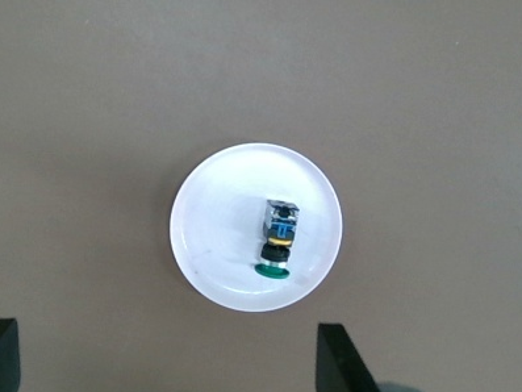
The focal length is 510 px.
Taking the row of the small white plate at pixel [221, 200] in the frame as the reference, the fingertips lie below it.
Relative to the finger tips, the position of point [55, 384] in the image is lower.
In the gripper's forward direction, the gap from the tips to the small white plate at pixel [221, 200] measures 39 centimetres.
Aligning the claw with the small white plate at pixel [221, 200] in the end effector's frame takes 3 centimetres right and 4 centimetres down.
